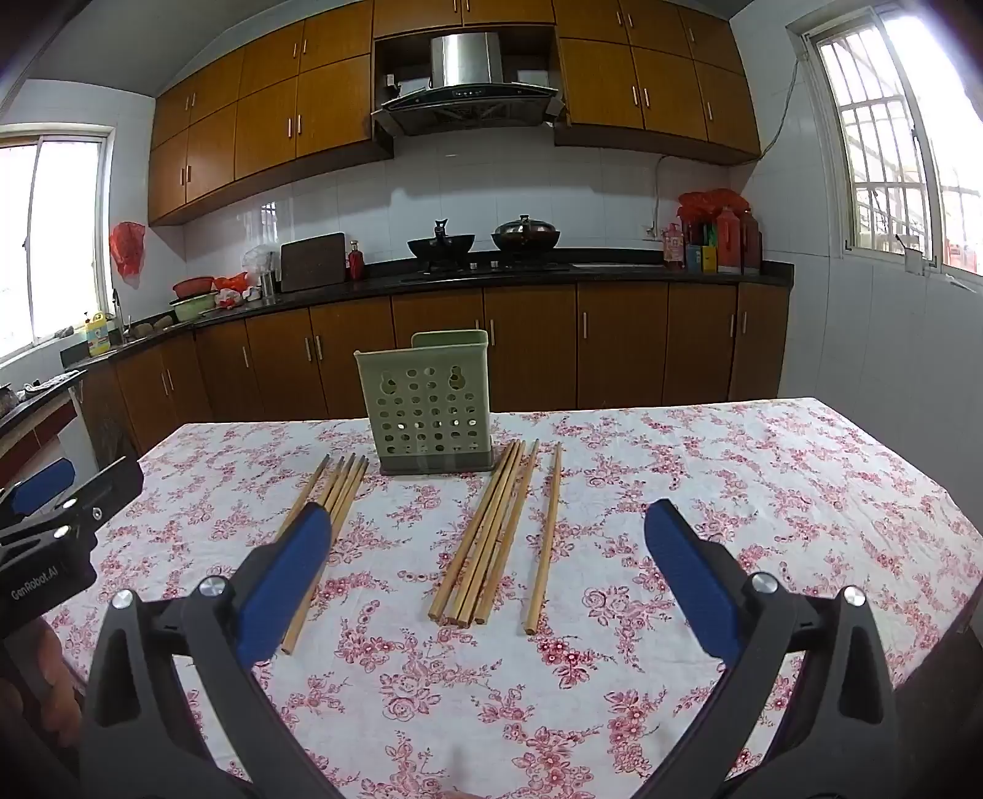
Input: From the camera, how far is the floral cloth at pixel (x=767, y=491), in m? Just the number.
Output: 0.318
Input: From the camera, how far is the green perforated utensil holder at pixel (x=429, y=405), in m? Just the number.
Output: 0.383
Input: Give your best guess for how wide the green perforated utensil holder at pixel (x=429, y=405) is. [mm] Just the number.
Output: 130
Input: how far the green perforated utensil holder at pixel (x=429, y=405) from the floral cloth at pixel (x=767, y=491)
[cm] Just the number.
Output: 37.8
